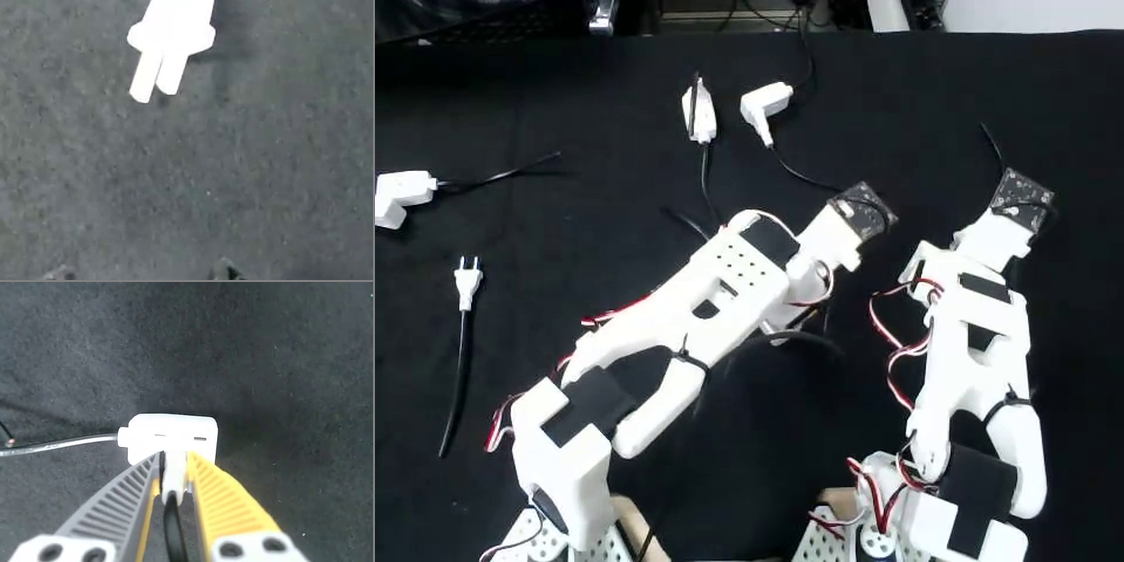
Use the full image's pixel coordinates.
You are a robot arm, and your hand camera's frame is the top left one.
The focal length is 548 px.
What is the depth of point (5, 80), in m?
0.16
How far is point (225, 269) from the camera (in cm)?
12.6
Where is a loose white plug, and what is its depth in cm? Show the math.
Pixel: (173, 22)
Edges: (151, 0), (214, 36)
Span in pixels = √((214 − 151)² + (36 − 0)²) = 73 px
Physical span ≈ 1.9 cm
Depth = focal length × physical span / span in pixels = 548 × 1.9 / 73 = 14.3 cm
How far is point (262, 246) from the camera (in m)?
0.15
